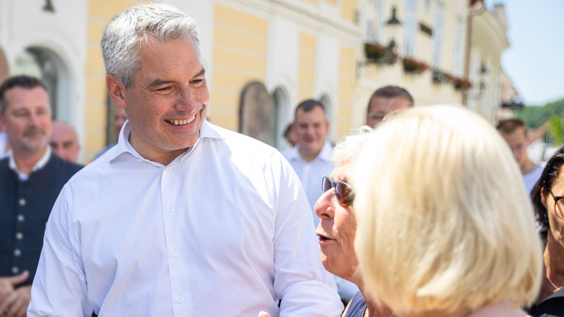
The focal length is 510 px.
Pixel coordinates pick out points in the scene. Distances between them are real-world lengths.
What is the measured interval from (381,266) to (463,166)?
0.84 ft

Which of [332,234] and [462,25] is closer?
[332,234]

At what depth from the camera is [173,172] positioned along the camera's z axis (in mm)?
1899

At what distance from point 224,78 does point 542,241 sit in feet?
19.5

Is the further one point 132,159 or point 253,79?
point 253,79

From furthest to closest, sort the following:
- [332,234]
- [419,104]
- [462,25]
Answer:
[462,25]
[419,104]
[332,234]

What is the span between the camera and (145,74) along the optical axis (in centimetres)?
186

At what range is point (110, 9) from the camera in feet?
18.5

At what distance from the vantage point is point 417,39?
16031 millimetres

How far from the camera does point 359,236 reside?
1078 millimetres

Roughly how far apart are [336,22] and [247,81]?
3.51m

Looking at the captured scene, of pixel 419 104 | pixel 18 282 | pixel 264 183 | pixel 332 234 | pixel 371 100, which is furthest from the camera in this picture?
pixel 419 104

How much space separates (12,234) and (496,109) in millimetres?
31341

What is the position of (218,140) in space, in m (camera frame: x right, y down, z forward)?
(-0.25, -0.07, 2.01)

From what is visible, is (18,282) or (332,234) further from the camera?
(18,282)

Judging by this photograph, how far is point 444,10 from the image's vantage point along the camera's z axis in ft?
60.7

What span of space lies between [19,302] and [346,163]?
2.47 meters

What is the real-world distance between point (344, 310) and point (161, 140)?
0.97 metres

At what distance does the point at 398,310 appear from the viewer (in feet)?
3.51

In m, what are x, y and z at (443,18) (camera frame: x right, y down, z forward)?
(5.81, -5.04, 18.48)

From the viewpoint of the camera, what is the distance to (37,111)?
3.58 meters

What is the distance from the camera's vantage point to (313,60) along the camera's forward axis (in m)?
10.2

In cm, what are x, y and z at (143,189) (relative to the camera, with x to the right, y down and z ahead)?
(-51, 11, 188)
